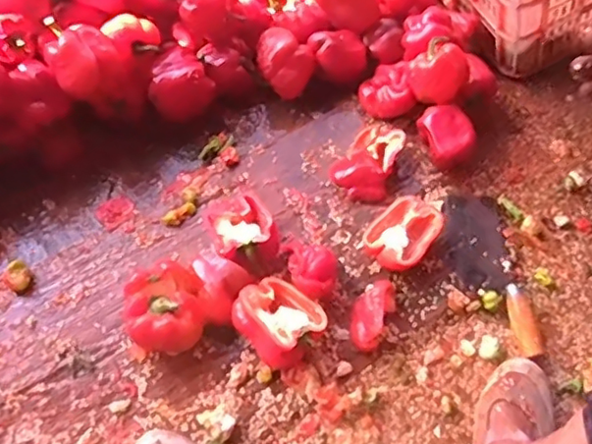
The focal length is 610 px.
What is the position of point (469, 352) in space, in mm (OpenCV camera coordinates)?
(233, 173, 821)

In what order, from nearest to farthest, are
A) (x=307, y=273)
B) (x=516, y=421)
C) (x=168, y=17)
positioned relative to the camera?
1. (x=516, y=421)
2. (x=307, y=273)
3. (x=168, y=17)

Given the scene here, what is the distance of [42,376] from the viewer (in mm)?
810

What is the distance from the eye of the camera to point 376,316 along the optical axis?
79.4 centimetres

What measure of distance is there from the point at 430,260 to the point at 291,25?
487mm

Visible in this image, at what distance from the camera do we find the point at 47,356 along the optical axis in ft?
2.700

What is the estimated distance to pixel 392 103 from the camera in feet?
3.270

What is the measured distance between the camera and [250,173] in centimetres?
97.6

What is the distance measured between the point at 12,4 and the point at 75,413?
0.595 m

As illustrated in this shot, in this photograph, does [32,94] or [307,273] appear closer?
[307,273]

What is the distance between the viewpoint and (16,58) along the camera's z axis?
0.907 meters

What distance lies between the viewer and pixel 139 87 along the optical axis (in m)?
0.970

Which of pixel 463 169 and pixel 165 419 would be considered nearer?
pixel 165 419

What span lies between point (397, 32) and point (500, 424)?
641 mm

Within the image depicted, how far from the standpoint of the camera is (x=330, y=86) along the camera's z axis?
1047 mm

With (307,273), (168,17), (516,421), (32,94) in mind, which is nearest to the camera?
(516,421)

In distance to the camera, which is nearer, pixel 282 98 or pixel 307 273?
pixel 307 273

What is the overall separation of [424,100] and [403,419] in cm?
49.0

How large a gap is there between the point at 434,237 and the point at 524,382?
21.8cm

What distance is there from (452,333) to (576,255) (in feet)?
0.767

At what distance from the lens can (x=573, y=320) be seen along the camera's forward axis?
842 millimetres

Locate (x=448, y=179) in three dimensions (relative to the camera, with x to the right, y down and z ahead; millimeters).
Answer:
(239, -68, 951)

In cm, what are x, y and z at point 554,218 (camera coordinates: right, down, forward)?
(39.8, -0.6, 93.1)
